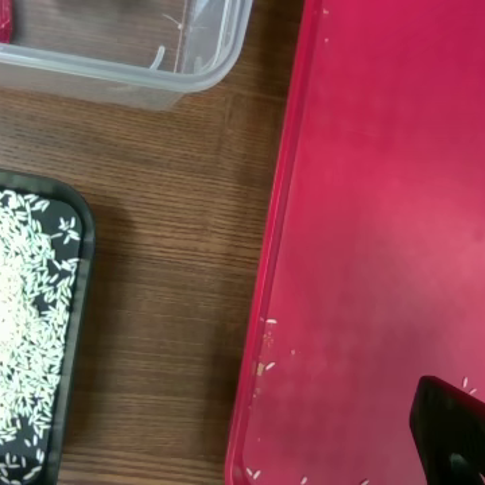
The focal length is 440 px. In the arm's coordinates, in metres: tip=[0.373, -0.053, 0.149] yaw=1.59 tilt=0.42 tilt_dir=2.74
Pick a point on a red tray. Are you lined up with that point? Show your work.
Red tray: pixel (447, 260)
Going straight down, the gripper lands at: (153, 282)
Error right in the image ≈ 0.191 m
Error up in the image ≈ 0.010 m
Image right, in the arm's axes = (cos(yaw), sin(yaw)) = (cos(1.59), sin(1.59)) = (-0.019, 1.000)
Image up, in the arm's axes = (-sin(yaw), cos(yaw)) = (-1.000, -0.019)
Move = error right × image right + error up × image up = 0.191 × (-0.019, 1.000) + 0.010 × (-1.000, -0.019) = (-0.014, 0.191) m
Goal = tip + move = (0.373, -0.053) + (-0.014, 0.191) = (0.359, 0.138) m
Distance to move = √((-0.014)² + 0.191²) = 0.192 m
Lined up (within 0.02 m)? 0.192 ≥ 0.02, so no
